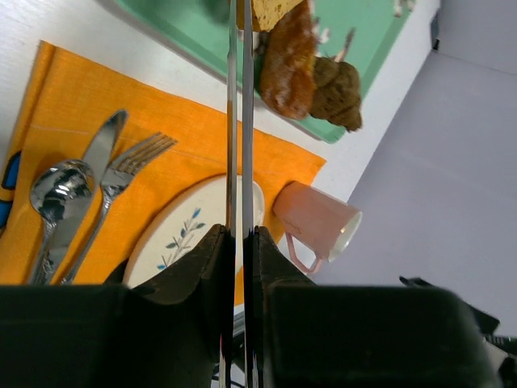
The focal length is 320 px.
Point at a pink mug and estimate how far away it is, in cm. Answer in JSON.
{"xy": [321, 221], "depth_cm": 42.4}
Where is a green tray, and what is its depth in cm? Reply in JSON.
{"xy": [195, 24], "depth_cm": 22.6}
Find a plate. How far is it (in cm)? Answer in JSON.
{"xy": [183, 221], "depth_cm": 31.8}
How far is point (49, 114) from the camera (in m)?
0.174
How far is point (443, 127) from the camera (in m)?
0.763
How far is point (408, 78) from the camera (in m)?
0.691
